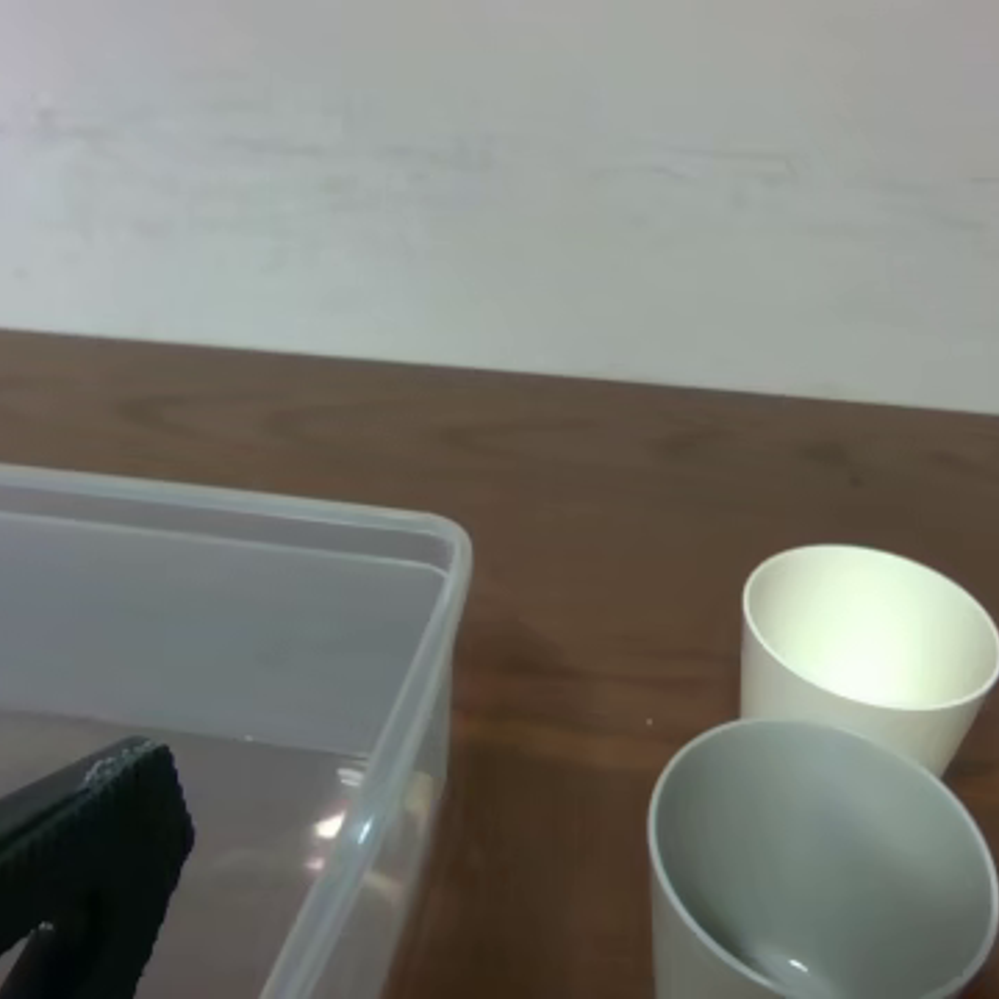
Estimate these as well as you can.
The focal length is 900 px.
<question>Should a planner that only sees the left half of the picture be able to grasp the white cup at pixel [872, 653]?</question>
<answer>No.</answer>
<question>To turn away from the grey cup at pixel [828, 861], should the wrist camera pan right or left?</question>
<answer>Left.</answer>
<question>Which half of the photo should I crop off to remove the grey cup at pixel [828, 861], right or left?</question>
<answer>Right.</answer>
